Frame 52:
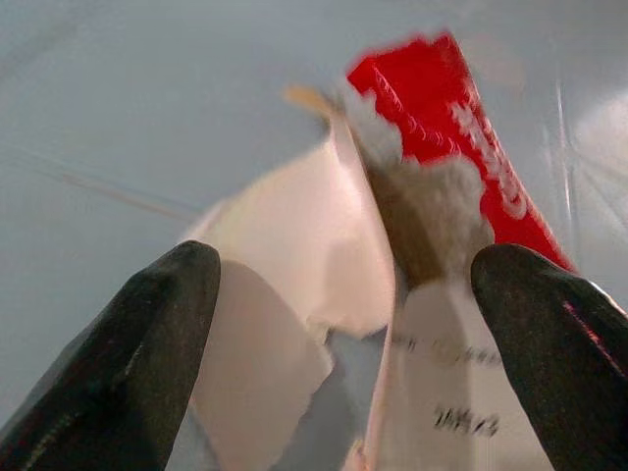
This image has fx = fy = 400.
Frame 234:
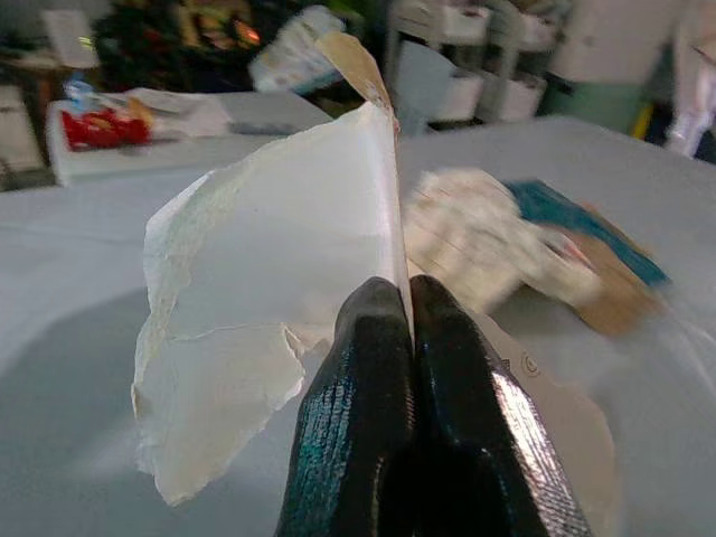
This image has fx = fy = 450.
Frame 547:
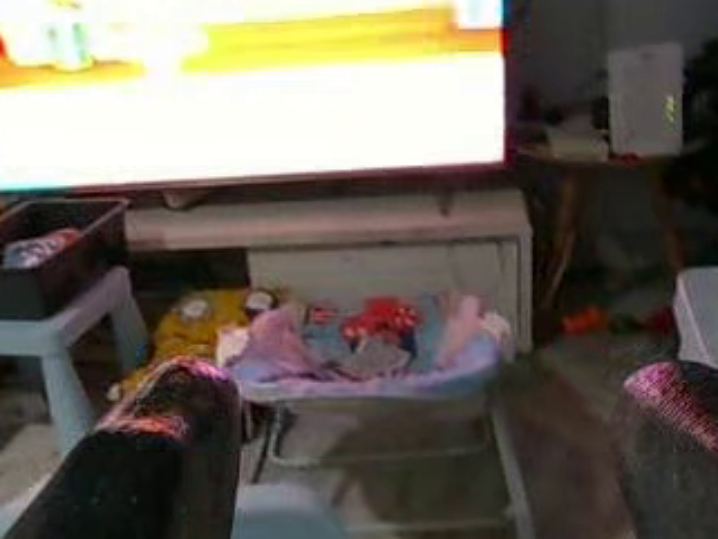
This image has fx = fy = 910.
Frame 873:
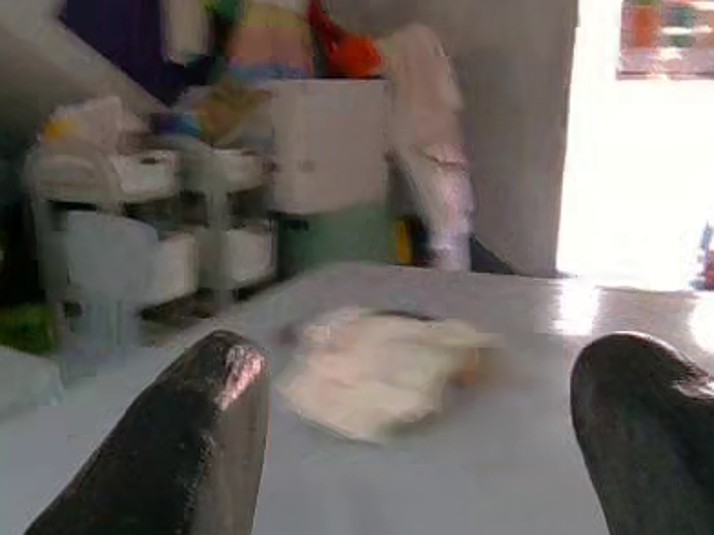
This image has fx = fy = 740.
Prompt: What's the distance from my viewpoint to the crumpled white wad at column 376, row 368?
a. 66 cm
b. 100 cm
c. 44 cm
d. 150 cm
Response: c. 44 cm

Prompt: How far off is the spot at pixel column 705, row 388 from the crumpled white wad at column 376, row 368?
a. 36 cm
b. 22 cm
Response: a. 36 cm

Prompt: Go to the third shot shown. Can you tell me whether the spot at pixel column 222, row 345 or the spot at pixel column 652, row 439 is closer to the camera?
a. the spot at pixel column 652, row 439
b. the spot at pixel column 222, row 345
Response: a. the spot at pixel column 652, row 439

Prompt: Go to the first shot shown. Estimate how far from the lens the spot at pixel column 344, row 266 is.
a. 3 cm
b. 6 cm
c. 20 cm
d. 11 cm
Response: d. 11 cm

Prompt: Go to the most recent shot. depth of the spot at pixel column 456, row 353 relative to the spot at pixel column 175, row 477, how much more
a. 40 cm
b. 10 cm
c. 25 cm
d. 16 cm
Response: a. 40 cm

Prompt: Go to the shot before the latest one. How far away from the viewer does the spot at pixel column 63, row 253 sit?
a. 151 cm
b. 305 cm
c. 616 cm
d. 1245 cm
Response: a. 151 cm

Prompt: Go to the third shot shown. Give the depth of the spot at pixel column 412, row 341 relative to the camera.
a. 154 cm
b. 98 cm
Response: a. 154 cm

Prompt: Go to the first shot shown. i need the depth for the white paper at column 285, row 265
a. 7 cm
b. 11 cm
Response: b. 11 cm

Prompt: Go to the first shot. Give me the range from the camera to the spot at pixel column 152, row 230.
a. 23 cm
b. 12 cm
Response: b. 12 cm

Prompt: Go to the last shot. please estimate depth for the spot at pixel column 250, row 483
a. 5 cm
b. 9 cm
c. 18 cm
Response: b. 9 cm

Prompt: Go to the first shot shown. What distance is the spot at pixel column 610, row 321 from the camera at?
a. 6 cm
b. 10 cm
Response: a. 6 cm

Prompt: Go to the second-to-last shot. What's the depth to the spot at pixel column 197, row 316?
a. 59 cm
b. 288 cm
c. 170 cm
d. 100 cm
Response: c. 170 cm

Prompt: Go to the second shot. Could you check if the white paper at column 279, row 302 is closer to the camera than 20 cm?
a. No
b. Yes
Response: b. Yes

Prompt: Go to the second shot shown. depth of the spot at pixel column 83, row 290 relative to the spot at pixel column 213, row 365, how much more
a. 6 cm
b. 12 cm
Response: b. 12 cm

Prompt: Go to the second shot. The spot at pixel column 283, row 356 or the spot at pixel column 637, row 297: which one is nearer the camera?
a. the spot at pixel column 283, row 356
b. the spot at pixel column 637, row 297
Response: a. the spot at pixel column 283, row 356

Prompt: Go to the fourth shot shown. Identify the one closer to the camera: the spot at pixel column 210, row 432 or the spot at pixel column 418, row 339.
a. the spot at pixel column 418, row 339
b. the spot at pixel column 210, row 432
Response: b. the spot at pixel column 210, row 432

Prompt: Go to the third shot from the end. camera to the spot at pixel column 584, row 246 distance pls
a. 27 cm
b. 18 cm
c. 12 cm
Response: a. 27 cm

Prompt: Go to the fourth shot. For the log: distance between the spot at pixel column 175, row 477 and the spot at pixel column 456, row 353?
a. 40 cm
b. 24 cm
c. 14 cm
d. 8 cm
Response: a. 40 cm

